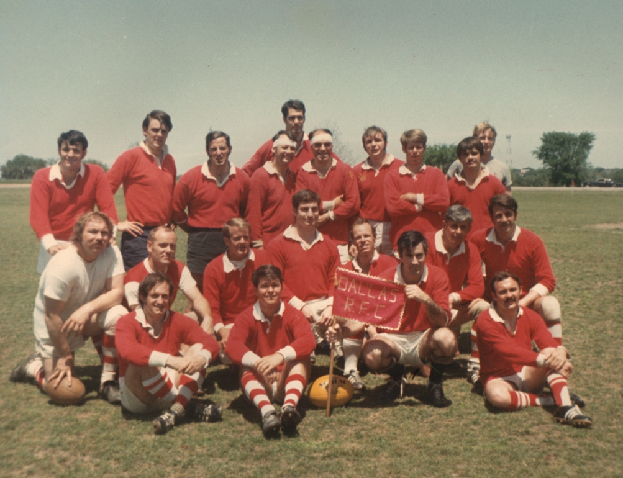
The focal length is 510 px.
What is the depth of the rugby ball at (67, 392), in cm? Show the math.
Opposite edges: (45, 390), (85, 390)
Real size ≈ 37.3 cm
Size in pixels = 85 − 45 = 40 px
Depth = focal length × real size ÷ size in pixels = 510 × 37.3 ÷ 40 = 475.6 cm
